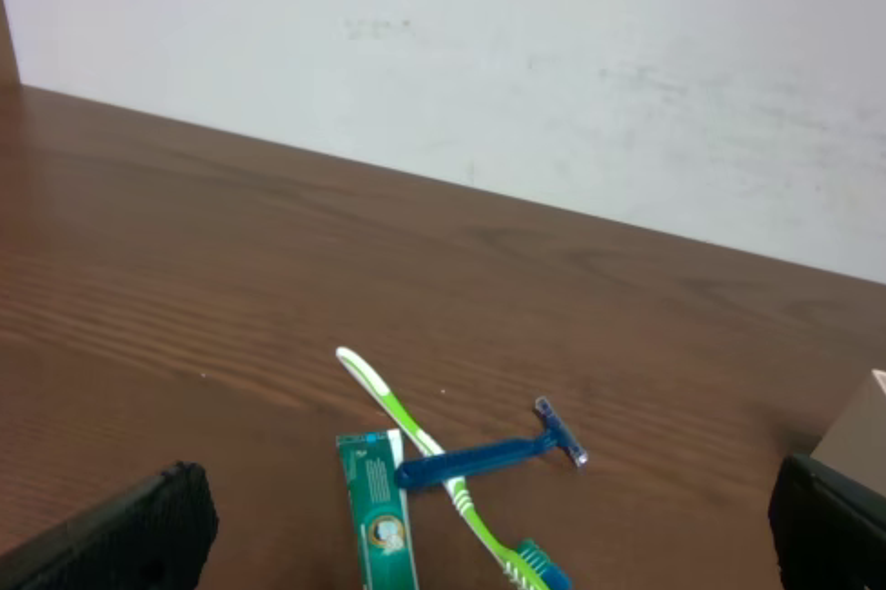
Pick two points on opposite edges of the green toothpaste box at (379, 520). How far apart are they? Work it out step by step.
True span ~ 2.3 cm
Edge pixels: (354, 524), (408, 517)
Apparent span = sqrt((408 - 354)**2 + (524 - 517)**2) = 54 px
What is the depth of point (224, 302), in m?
0.39
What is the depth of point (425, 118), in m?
0.59
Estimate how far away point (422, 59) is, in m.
0.56
